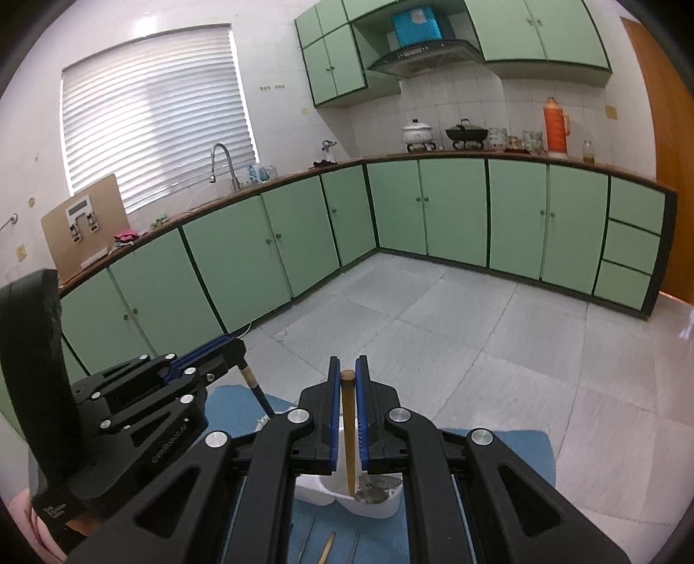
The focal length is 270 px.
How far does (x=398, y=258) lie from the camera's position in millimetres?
2031

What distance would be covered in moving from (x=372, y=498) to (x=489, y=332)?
3.900 feet

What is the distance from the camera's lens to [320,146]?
213.6cm

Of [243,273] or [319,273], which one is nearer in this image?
[243,273]

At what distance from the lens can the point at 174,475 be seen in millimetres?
44

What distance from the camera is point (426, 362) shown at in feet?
3.58

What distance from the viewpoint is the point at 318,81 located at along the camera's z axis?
69.22 inches

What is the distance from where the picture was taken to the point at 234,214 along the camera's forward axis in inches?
50.86

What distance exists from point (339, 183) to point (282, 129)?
768mm

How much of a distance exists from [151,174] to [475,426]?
2221 millimetres

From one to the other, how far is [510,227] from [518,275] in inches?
12.28

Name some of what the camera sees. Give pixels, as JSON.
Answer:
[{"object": "wooden chopstick", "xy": [349, 438]}]

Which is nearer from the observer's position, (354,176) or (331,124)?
(354,176)

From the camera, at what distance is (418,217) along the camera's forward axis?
5.788 feet

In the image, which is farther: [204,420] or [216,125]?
[216,125]

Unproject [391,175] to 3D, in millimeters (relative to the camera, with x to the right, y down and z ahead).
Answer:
(311, -850, 1732)

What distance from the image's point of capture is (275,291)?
1595 mm

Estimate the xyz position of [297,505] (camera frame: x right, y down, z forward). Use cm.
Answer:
(-6.3, 26.7, 25.8)
